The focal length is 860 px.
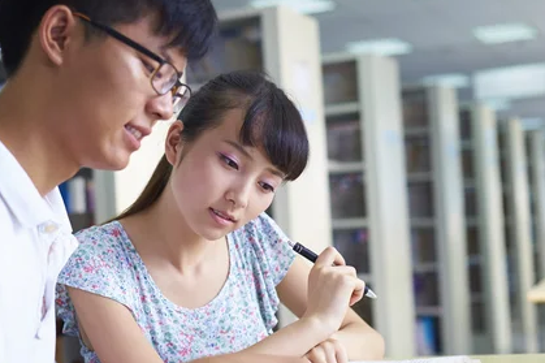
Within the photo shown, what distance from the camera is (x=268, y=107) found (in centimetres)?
136

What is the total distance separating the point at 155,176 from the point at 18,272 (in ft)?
2.33

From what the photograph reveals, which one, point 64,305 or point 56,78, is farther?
point 64,305

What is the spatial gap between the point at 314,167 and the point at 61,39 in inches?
128

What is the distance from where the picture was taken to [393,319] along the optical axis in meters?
4.91

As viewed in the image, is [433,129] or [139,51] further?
[433,129]

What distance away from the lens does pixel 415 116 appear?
20.5 feet

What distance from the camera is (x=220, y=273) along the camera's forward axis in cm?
144

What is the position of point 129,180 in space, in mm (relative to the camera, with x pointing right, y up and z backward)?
(-446, 4, -2668)

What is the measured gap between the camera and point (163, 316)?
4.33ft

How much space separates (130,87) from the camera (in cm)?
81

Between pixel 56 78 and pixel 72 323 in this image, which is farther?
pixel 72 323

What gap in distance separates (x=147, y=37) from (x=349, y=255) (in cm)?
421

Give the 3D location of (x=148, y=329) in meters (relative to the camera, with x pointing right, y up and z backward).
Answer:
(-0.19, -0.23, -1.30)

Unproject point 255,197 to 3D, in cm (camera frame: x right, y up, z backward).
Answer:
(-3, -2, -132)

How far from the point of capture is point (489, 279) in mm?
6956

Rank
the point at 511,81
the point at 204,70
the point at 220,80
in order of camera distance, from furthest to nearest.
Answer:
the point at 511,81, the point at 204,70, the point at 220,80

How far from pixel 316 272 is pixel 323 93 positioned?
12.6 feet

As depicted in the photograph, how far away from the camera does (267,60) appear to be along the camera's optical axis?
3653 millimetres

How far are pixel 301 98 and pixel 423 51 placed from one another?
6314 millimetres

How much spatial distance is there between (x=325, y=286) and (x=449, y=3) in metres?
6.99

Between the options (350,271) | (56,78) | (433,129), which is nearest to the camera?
(56,78)

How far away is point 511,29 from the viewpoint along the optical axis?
897cm
